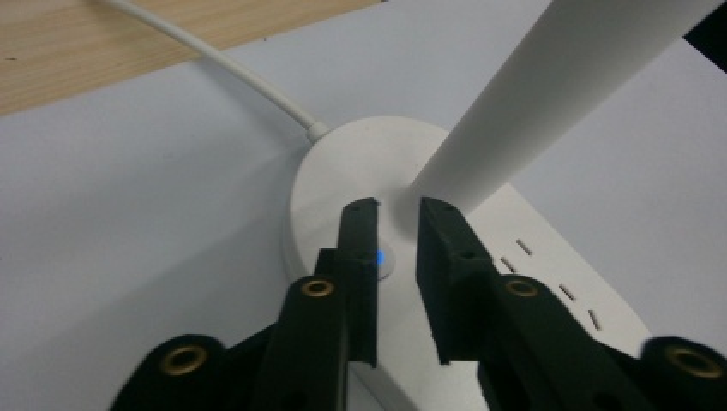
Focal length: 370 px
> How far does the spot at pixel <271, 45> sit from the spot at pixel <206, 327>? Use cm. A rough figure will do.
15 cm.
> How far does the spot at pixel <597, 300> sit from the spot at pixel <426, 60>? Use cm. A rough figure will do.
17 cm.
> How far does the spot at pixel <453, 199> sit from the spot at pixel <31, 381>? Use cm. A rough figure will do.
14 cm.
> How much distance separates the camera from the spot at pixel <206, 327>? Use cm. A rough figure will do.
13 cm.
> How far does the spot at pixel <597, 300> lie from the point of view of this shot? Use cm. A rough figure will do.
15 cm.
> Tell me if the spot at pixel <271, 45> is beyond 47 cm from the camera.
No.
